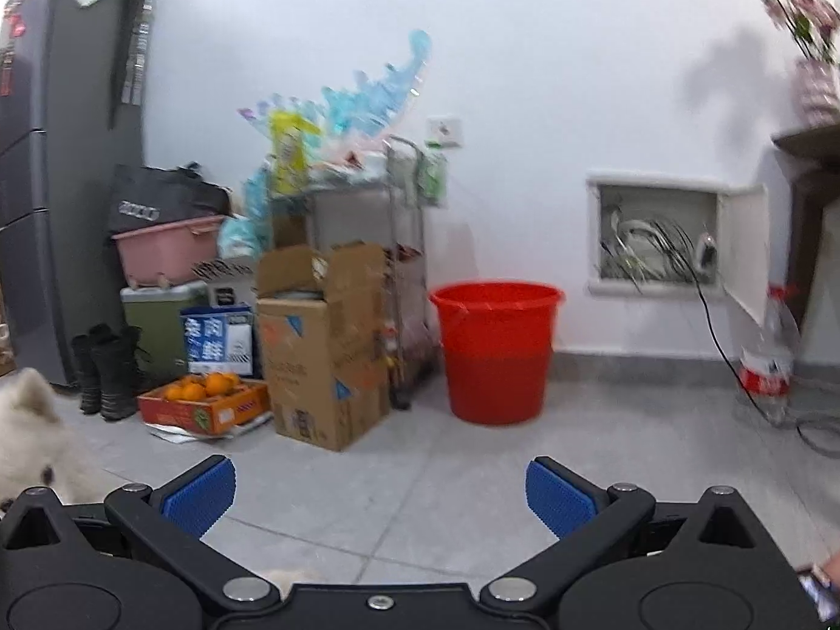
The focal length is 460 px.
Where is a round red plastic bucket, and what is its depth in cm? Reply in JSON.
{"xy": [496, 350], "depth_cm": 94.6}
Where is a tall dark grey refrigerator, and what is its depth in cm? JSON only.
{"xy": [59, 150], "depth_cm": 117.7}
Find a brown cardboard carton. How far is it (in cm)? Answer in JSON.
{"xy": [326, 362], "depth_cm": 90.1}
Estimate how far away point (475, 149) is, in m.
1.134
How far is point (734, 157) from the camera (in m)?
0.858
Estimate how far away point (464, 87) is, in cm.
108.7
